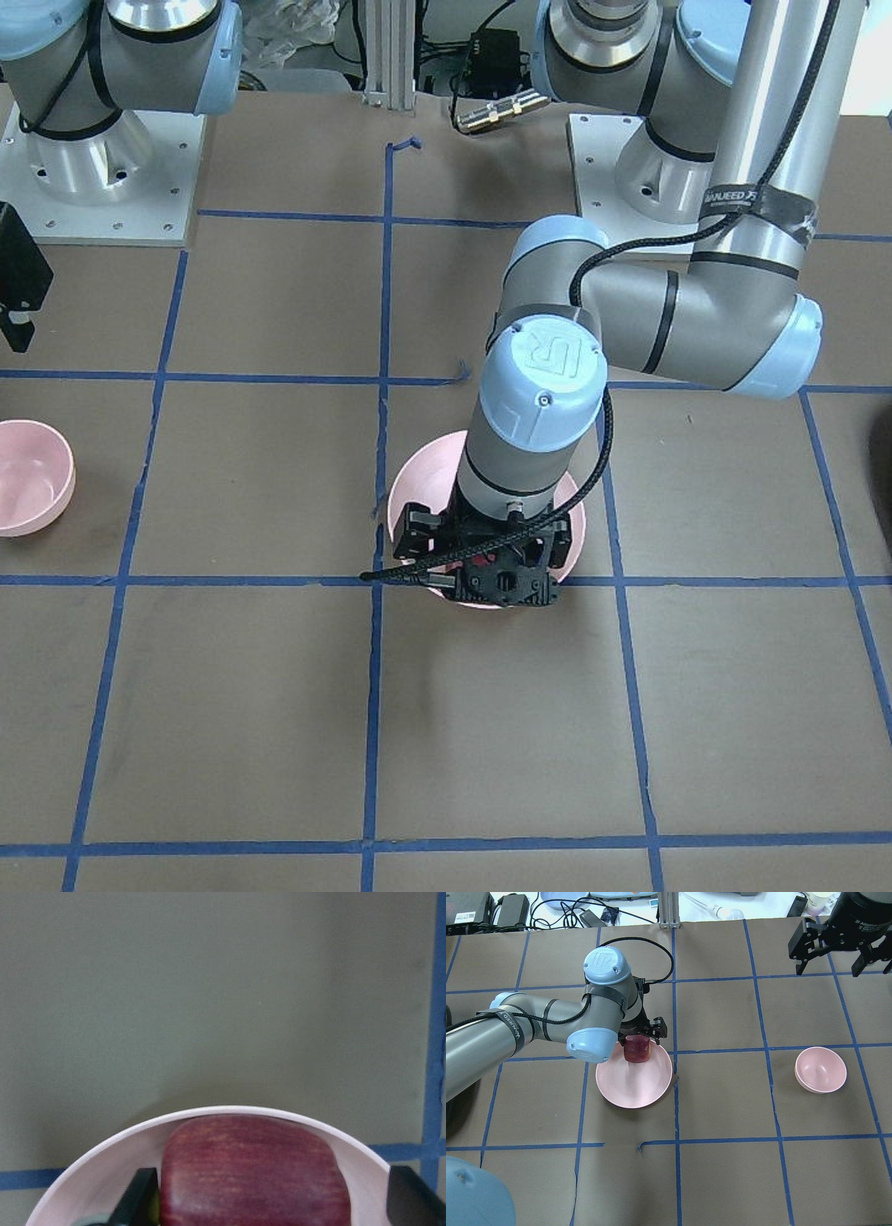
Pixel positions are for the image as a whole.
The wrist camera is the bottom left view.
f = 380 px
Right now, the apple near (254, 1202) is 36 mm from the gripper tips.
